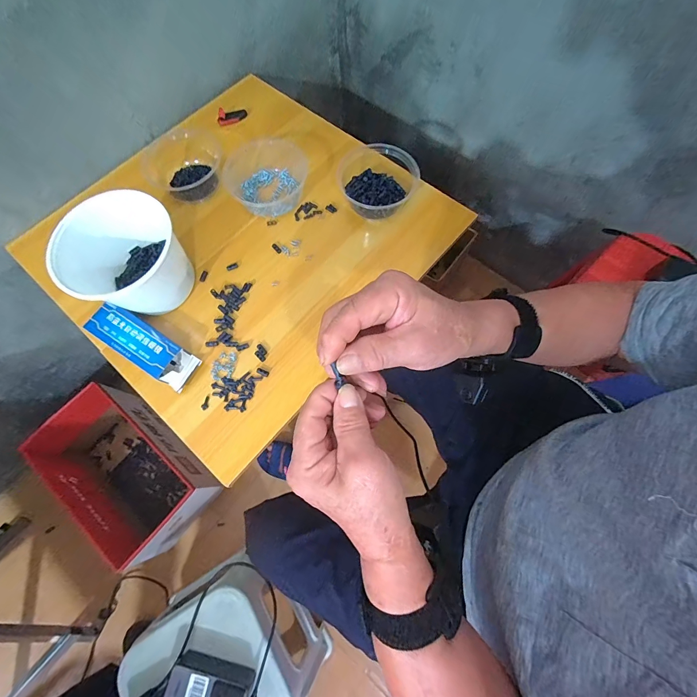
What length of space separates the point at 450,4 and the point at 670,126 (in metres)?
0.45

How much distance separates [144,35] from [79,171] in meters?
0.25

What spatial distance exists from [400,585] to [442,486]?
0.26m

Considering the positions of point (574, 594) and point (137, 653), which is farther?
point (137, 653)

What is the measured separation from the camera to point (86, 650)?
0.85m

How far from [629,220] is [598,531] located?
2.558ft

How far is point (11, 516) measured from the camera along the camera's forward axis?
3.006 feet

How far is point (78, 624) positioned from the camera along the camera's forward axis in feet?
2.68

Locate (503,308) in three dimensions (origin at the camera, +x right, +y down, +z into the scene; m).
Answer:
(0.132, -0.034, 0.287)

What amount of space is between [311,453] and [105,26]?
2.402 feet

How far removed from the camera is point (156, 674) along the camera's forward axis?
1.899 ft

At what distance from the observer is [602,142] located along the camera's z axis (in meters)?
0.67

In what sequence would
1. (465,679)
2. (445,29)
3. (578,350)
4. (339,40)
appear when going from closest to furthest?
1. (465,679)
2. (578,350)
3. (445,29)
4. (339,40)

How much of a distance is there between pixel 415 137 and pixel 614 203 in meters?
0.50

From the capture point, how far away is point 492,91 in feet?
2.36

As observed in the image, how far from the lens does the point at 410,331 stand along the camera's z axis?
0.23 m

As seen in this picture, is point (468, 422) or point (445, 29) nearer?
point (468, 422)

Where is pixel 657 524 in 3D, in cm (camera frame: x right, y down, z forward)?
(18.8, 10.7, 20.5)

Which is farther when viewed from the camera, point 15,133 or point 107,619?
point 107,619

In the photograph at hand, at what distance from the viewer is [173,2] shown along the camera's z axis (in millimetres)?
563

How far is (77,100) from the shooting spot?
1.806 feet

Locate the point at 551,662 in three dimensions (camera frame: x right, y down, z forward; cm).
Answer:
(13.3, 20.7, 22.2)

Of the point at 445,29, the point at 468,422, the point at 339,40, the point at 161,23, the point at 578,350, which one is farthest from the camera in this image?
the point at 339,40
